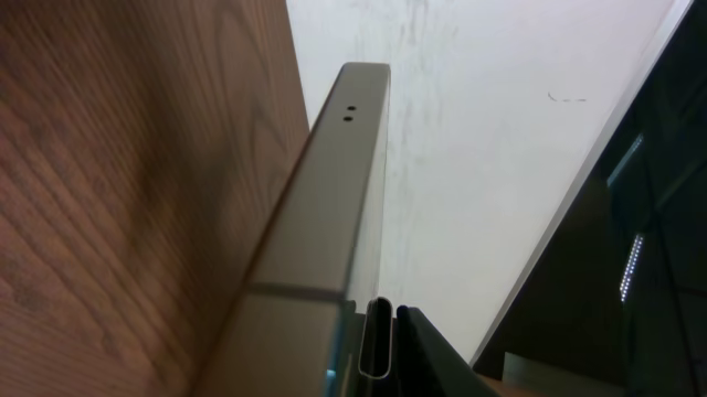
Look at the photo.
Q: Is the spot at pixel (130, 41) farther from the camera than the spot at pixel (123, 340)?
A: No.
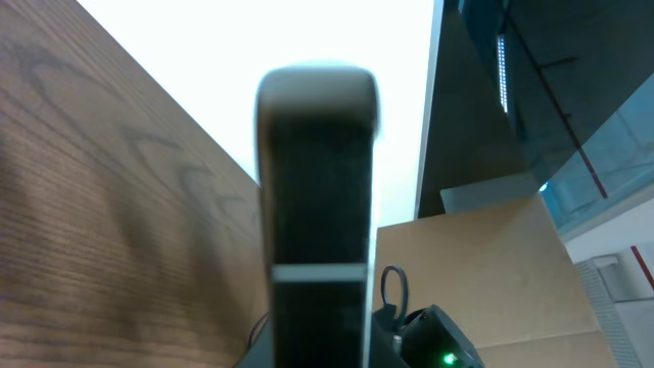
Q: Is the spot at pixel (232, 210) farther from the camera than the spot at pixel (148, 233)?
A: Yes.
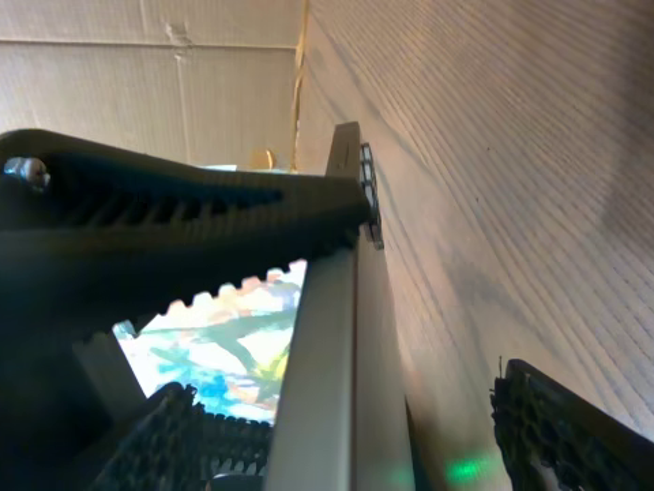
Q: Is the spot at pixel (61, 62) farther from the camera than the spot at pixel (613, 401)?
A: Yes.
